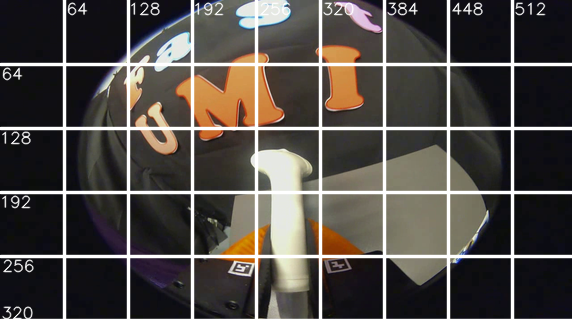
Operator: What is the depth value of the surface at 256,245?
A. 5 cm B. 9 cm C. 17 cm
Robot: B
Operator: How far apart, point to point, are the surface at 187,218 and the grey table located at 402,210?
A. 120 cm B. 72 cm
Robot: A
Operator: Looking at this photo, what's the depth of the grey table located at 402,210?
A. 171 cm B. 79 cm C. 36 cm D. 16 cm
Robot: D
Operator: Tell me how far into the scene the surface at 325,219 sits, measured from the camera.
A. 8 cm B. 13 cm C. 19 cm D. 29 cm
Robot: C
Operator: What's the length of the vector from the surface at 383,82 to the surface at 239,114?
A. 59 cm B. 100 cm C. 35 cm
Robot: A
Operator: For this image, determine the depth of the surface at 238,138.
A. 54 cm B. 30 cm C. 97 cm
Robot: A
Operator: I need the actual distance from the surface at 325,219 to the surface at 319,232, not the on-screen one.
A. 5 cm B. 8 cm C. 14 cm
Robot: B
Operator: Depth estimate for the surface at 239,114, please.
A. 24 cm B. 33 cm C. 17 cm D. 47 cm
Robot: D
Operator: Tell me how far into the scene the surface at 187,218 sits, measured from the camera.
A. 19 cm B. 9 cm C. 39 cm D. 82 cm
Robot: D
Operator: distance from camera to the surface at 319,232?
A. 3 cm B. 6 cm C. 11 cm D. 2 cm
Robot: C
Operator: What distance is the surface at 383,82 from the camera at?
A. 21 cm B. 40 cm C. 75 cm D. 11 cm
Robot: B
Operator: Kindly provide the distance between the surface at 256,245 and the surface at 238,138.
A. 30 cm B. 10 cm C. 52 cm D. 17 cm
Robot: C
